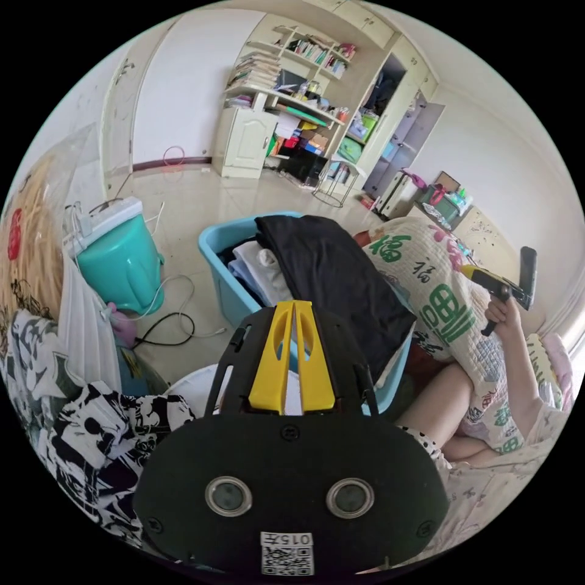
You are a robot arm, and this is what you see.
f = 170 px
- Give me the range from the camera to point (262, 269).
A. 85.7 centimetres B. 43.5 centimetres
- B.
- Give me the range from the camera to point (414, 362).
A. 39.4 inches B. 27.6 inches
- B.
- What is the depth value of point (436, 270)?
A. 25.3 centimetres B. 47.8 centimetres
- B.
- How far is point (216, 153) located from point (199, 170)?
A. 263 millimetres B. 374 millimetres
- B.
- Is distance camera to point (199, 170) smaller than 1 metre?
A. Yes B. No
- B.
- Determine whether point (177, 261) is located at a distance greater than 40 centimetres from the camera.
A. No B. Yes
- B.
